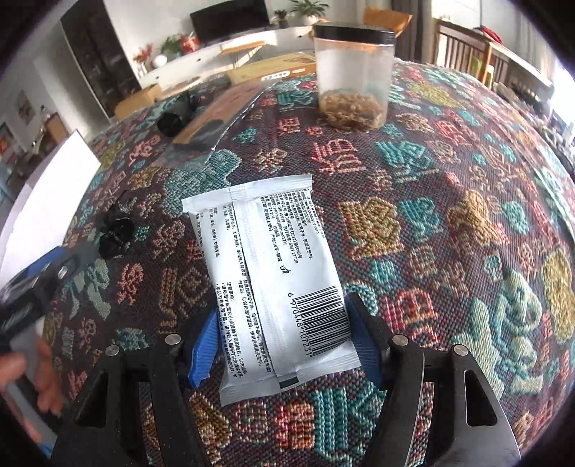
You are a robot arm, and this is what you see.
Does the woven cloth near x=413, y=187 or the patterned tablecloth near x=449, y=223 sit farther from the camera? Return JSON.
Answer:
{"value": "woven cloth"}
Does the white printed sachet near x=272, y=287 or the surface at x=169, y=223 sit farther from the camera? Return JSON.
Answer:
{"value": "surface at x=169, y=223"}
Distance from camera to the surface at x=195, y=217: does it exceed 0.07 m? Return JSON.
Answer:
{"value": true}
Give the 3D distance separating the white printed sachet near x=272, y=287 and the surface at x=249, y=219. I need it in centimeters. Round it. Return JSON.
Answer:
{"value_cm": 4}
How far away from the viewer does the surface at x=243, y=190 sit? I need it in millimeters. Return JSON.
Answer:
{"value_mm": 116}
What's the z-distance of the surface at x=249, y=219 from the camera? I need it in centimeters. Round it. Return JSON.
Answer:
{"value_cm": 11}
